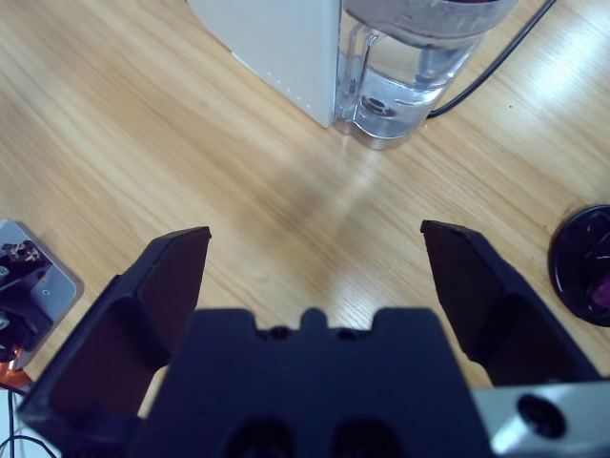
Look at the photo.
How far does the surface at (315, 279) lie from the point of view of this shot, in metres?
The range from the camera to the surface at (315, 279) is 0.266m.

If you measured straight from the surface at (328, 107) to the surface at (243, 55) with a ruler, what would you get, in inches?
The surface at (243, 55) lies at a distance from the surface at (328, 107) of about 4.2in.

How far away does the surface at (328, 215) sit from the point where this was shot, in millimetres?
The estimated depth of the surface at (328, 215) from the camera is 269mm.

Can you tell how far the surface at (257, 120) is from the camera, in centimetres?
Measured from the camera, the surface at (257, 120) is 27.7cm away.

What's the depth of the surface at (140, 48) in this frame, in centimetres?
In this image, the depth of the surface at (140, 48) is roughly 28.7cm.

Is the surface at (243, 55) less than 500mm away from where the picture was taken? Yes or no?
Yes

